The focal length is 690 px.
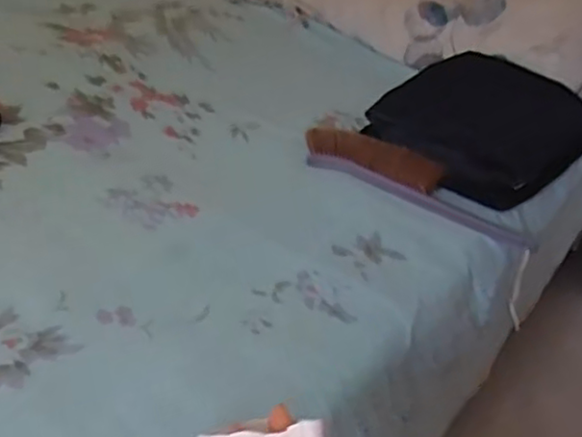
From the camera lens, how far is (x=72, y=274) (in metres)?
0.777

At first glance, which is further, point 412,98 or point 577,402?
point 577,402

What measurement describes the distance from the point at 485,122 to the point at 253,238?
398 millimetres

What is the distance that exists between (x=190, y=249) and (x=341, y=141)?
0.328 metres

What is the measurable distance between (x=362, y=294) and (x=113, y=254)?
295 mm

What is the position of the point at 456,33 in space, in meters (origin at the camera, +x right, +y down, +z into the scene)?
(0.306, -0.342, 1.270)

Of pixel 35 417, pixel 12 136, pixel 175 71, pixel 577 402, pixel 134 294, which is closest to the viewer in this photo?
pixel 35 417

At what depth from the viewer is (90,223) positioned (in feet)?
2.807

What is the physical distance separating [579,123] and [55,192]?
2.577 ft

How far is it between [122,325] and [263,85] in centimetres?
61.3

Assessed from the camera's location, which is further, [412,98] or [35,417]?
[412,98]

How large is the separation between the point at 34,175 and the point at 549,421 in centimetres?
109.5

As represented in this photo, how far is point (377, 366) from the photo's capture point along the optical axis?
707 millimetres

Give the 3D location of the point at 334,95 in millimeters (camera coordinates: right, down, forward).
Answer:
(75, -214, 1200)

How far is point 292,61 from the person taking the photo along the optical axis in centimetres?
129.6

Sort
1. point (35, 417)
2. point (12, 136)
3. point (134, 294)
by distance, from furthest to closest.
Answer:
point (12, 136), point (134, 294), point (35, 417)

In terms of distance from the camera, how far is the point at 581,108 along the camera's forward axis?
3.512 feet

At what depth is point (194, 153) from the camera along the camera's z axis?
1.018 m

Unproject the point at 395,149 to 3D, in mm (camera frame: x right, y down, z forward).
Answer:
(155, -102, 1015)

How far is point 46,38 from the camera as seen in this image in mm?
1237

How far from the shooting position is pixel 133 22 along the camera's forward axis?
1.317 m

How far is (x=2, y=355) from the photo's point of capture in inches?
26.68

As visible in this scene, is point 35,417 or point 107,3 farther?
point 107,3
